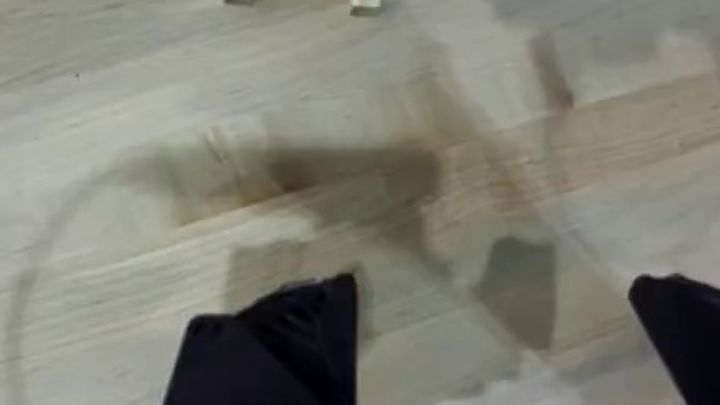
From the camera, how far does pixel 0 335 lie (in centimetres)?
31.0

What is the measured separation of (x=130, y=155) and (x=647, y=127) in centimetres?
30.0

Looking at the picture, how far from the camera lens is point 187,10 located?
1.085 feet

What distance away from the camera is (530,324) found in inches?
14.03

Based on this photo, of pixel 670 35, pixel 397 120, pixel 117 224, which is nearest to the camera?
pixel 117 224

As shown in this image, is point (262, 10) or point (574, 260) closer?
point (262, 10)

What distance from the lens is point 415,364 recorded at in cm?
34.5

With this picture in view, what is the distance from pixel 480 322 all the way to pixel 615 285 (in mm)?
88

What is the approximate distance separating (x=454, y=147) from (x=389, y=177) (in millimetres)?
42

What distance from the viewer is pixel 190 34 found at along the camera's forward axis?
0.331 m

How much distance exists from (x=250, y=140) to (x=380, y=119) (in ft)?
0.241

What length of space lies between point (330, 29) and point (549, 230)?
0.562ft

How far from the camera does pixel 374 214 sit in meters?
0.344

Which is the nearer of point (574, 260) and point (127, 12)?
point (127, 12)

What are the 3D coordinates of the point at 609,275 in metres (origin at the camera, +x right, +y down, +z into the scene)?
(0.151, 0.045, 0.365)

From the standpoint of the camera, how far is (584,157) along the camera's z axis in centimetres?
36.4

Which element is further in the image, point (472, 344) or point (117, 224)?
point (472, 344)

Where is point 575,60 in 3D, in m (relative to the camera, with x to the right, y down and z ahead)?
(0.127, -0.083, 0.365)

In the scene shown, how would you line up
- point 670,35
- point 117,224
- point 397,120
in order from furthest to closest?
point 670,35 > point 397,120 > point 117,224

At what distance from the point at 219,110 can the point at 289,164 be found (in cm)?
4.7

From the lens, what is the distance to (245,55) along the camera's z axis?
1.099 feet

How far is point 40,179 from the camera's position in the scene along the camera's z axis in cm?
31.6

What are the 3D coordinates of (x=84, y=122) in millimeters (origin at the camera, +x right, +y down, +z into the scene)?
(-144, -41, 320)
